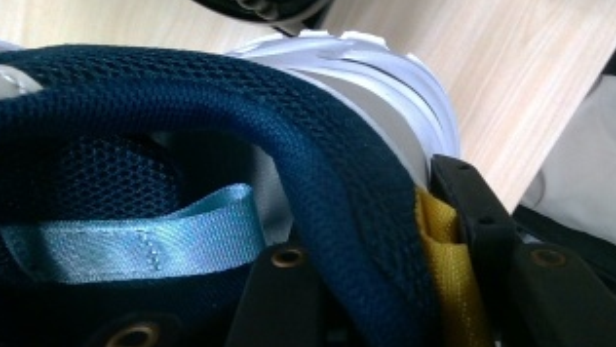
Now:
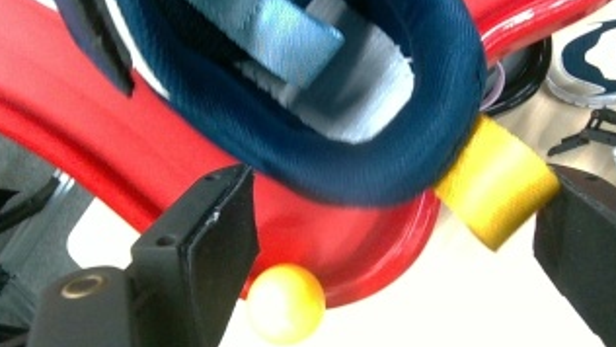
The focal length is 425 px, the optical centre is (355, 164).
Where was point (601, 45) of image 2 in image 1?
out of view
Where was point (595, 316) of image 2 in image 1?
on the gripper
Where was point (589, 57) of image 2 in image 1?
out of view
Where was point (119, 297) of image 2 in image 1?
on the gripper
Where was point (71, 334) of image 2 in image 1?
on the gripper
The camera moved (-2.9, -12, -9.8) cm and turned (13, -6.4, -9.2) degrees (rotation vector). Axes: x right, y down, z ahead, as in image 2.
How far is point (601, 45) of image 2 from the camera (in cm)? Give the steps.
In image 1: out of view, so can't triangulate
Estimated depth: about 42.6 cm
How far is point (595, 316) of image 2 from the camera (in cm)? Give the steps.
In image 1: it moves with the camera, so can't triangulate
Estimated depth: about 7.9 cm
